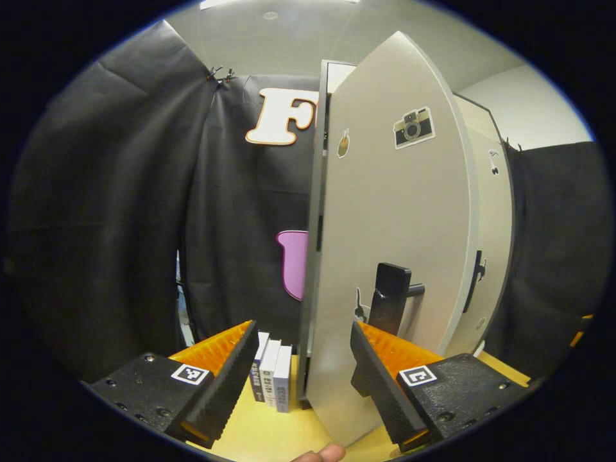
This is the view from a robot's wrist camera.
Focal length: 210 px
Q: Report the depth value at the surface at 330,96. In cm, please.
A: about 32.9 centimetres
Q: Please identify which of the surface at 222,168 and the surface at 334,188 is nearest the camera.
A: the surface at 334,188
Q: the camera and the surface at 350,131 more than 20 centimetres apart?
A: yes
Q: How much more depth does the surface at 256,205 have than the surface at 136,294 (cm)?
A: about 31.3 centimetres
